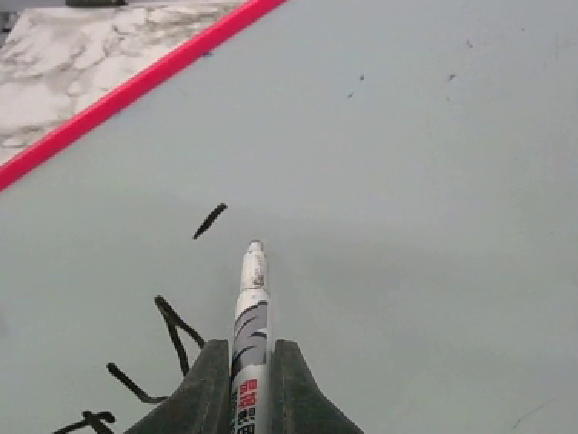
Operator: In this picture, how far from the camera is the point at (526, 225) (cm)? A rough figure will do.
Robot: 25
Operator: what depth is the point at (297, 59) at
(in cm) A rough figure will do.
Robot: 20
Operator: How far from the camera would you say the point at (200, 237) is (cm)? A rough figure will do.
Robot: 21
Operator: So how far away from us is the point at (437, 50) in this picture (cm)? A rough figure will do.
Robot: 21
Operator: whether the point at (8, 425) is farther from the viewer than the point at (248, 377)
Robot: Yep
